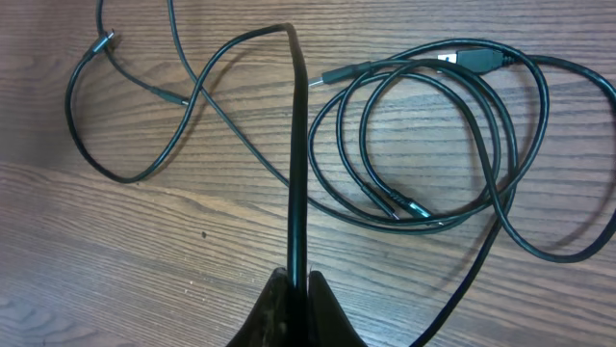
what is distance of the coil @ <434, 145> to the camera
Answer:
229 mm
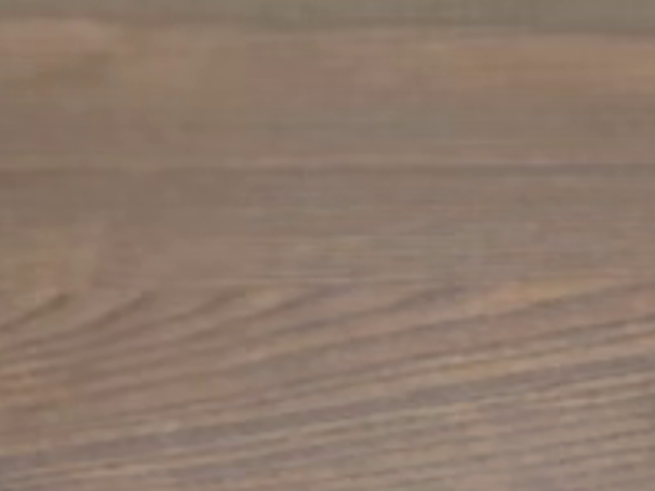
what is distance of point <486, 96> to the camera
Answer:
545 mm
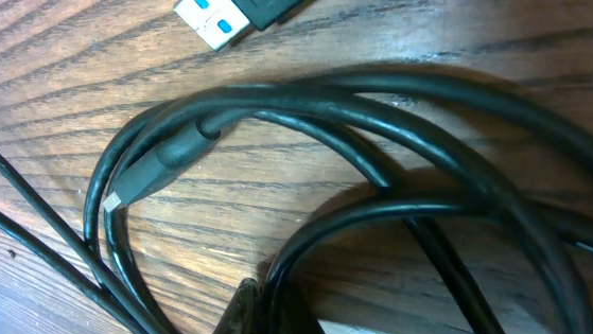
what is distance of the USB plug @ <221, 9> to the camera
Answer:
63 mm
